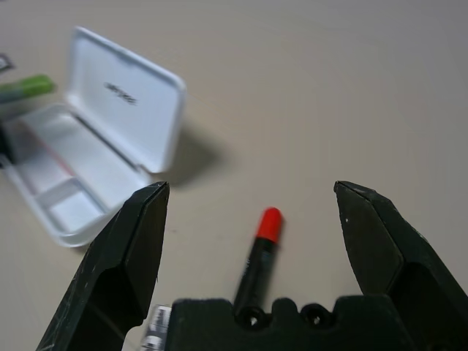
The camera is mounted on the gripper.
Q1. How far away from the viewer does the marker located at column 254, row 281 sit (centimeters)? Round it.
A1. Roughly 20 cm.

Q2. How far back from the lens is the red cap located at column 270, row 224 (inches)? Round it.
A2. About 9 in.

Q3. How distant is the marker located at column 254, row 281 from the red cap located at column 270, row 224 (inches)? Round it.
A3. 2 in

